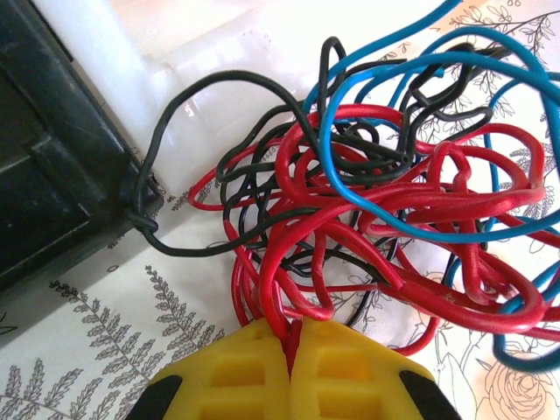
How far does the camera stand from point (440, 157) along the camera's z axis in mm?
85

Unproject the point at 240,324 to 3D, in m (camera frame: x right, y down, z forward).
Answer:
(-0.013, 0.035, 0.104)

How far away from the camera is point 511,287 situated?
0.079 meters

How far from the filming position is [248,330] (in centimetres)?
8.2

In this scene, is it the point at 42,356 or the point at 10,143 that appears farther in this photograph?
the point at 42,356

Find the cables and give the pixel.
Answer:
(376, 201)

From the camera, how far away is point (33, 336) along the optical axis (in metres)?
0.095

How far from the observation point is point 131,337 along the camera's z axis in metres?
0.099

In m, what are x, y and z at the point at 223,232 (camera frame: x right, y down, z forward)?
(-0.019, 0.007, 0.112)

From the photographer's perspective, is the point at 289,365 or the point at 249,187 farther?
the point at 249,187

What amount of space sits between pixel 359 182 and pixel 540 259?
0.307 ft

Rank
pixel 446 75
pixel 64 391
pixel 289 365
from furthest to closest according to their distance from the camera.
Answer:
pixel 446 75
pixel 64 391
pixel 289 365

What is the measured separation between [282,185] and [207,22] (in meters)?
0.092

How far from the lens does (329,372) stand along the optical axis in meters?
0.072

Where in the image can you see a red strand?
[267,280]

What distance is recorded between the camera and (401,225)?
7.7cm

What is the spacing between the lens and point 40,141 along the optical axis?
0.071m

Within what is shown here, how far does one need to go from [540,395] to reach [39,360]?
0.504 ft

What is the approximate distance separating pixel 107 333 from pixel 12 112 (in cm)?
6.3
